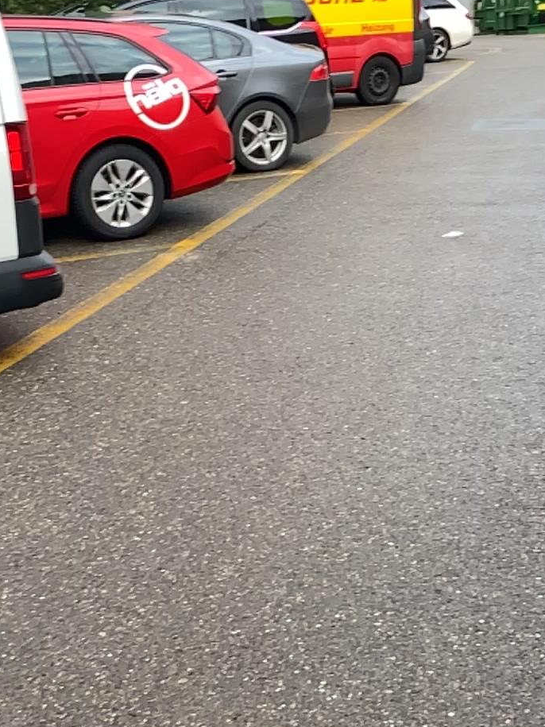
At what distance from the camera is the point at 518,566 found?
3477mm

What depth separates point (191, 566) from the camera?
11.6ft

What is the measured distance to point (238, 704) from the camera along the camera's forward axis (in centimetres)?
285

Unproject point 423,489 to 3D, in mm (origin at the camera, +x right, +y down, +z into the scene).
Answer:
(479, 403, 4018)

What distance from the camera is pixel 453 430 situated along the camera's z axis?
4.52m

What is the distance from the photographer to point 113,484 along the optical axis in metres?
4.17

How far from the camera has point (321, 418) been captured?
4668 millimetres

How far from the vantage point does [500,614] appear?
127 inches

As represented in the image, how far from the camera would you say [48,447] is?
14.8 feet

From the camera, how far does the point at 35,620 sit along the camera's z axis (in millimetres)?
3287
